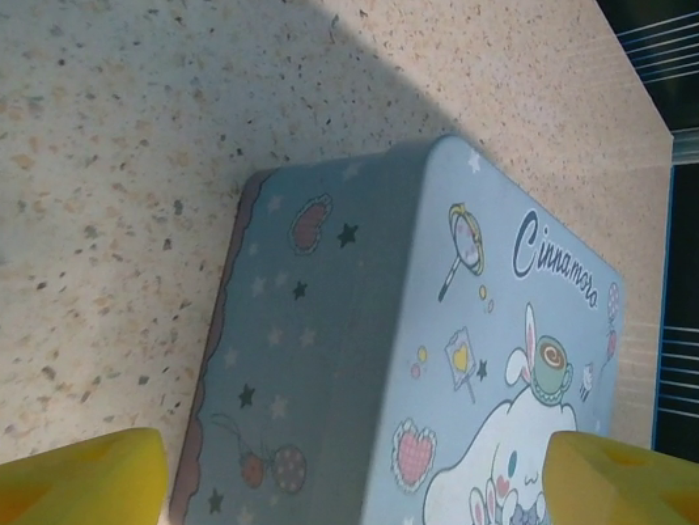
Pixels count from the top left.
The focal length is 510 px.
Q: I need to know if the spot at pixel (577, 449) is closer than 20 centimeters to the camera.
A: Yep.
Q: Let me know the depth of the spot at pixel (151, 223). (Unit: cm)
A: Approximately 14.8 centimeters.
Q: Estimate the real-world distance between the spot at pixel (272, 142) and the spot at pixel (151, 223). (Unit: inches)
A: Approximately 2.1 inches.
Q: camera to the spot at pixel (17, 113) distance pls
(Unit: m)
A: Approximately 0.122 meters.
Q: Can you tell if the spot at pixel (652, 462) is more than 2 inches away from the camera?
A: Yep.
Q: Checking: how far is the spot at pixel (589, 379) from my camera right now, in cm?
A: Approximately 20.8 centimeters.
